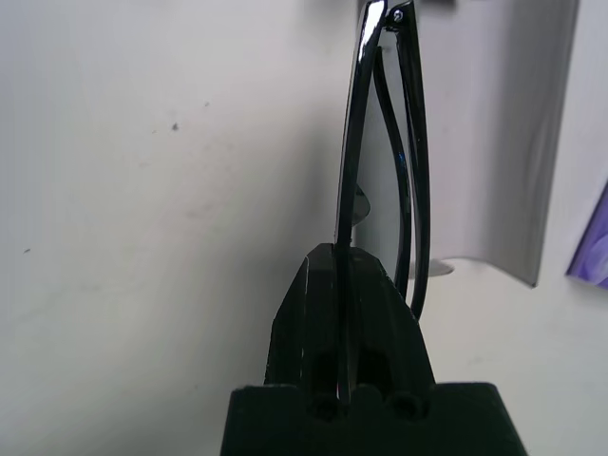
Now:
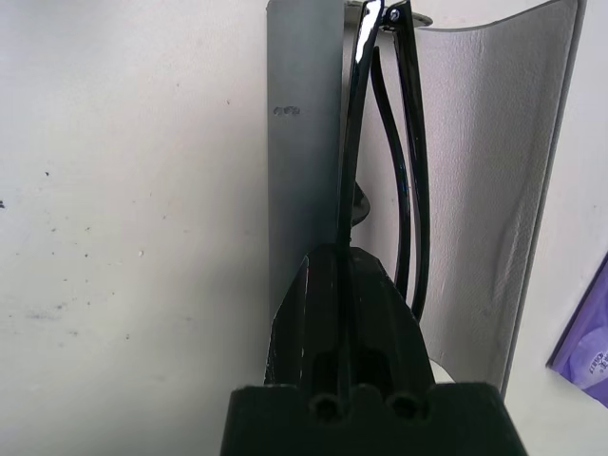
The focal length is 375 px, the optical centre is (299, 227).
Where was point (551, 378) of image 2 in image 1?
[570, 285]
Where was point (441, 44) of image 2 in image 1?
[474, 9]
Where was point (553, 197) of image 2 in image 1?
[563, 130]
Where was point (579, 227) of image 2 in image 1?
[585, 155]
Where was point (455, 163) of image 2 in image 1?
[489, 102]
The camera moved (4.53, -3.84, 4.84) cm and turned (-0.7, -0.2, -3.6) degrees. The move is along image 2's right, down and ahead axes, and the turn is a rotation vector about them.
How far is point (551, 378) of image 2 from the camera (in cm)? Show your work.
In image 1: (570, 285)
Lens distortion: small
With the camera's turn undone = (570, 285) rotated by (0.7, 0.2, 3.6) degrees = (567, 297)
Disparity in y = 297 - 378 = -81 px
Pixels from centre = 297 - 227 = 70 px
Depth = (focal length * move down - pixels from centre * move ahead) / disparity = (375 * (-3.84) - 70 * 4.84) / (-81) = (-1440 - 338.8) / (-81) = -1778.8 / (-81) = 22.0 cm
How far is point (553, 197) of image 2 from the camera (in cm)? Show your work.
In image 1: (563, 130)
Lens distortion: small
With the camera's turn undone = (563, 130) rotated by (0.7, 0.2, 3.6) degrees = (572, 142)
Disparity in y = 142 - 197 = -55 px
Pixels from centre = 142 - 227 = -85 px
Depth = (focal length * move down - pixels from centre * move ahead) / disparity = (375 * (-3.84) - (-85) * 4.84) / (-55) = (-1440 - (-411.4)) / (-55) = -1028.6 / (-55) = 18.7 cm
